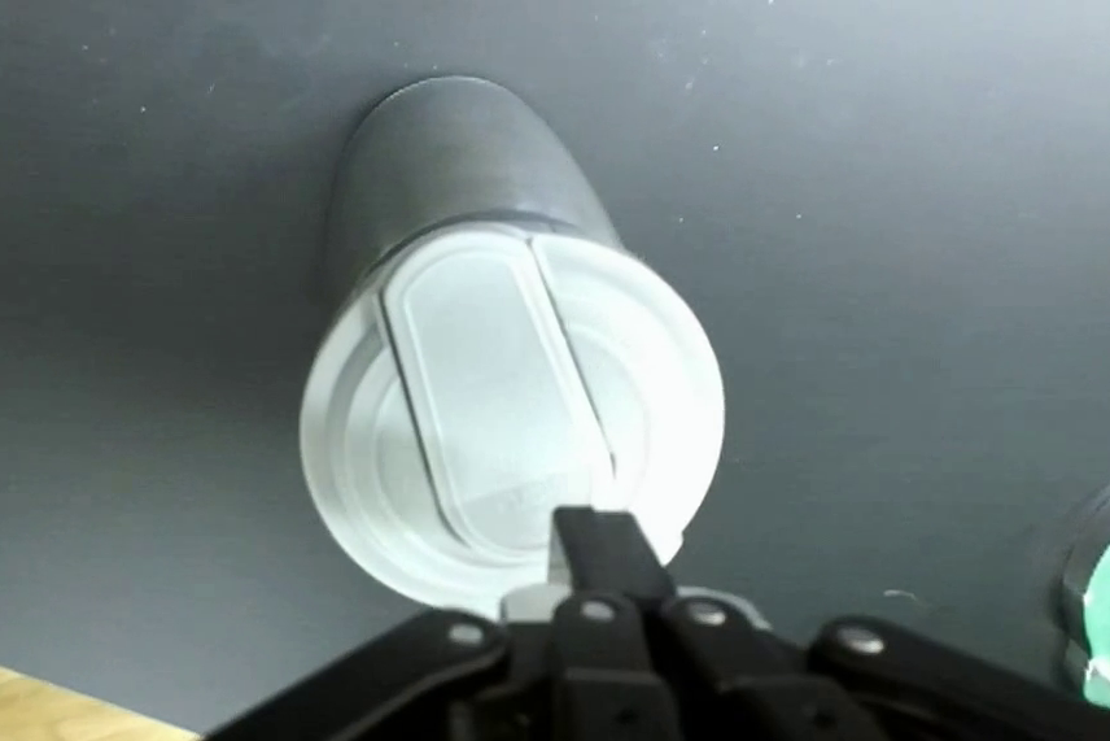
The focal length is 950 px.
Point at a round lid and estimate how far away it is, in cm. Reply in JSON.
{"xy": [511, 399], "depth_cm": 18.7}
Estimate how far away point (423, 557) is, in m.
0.201
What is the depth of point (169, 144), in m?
0.391
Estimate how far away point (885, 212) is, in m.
0.416
